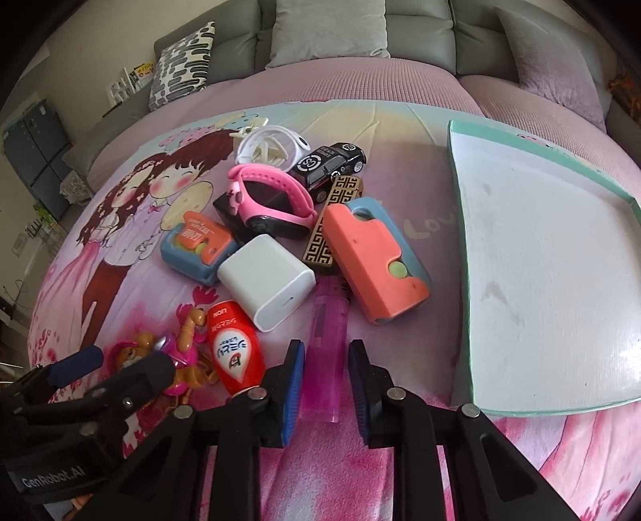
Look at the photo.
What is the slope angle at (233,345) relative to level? About 13 degrees
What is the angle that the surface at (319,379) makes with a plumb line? About 87 degrees
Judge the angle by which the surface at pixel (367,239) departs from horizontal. About 14 degrees
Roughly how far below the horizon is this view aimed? About 55 degrees
